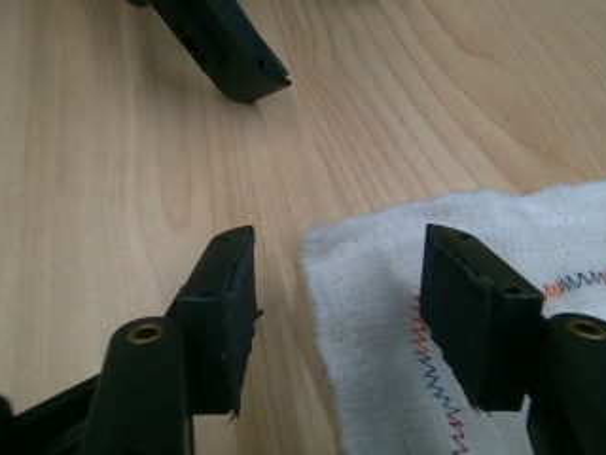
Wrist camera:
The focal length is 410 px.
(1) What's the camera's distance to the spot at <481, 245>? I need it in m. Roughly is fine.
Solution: Looks like 0.08 metres.
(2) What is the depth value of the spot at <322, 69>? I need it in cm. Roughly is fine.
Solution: 16 centimetres from the camera.
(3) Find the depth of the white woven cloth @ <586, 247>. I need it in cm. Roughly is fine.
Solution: I'd estimate 13 centimetres.
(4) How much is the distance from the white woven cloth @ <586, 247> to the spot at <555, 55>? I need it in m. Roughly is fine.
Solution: That's roughly 0.09 metres.
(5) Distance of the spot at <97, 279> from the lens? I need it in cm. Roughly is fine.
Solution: 11 centimetres from the camera.
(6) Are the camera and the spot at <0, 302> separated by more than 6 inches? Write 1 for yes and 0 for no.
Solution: 0
